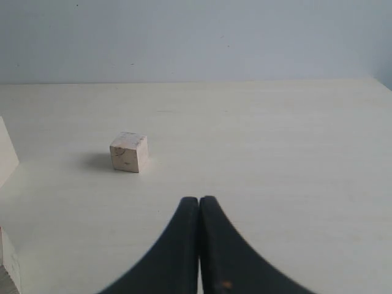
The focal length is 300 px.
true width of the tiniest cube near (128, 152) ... 5 cm
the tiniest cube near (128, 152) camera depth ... 40 cm
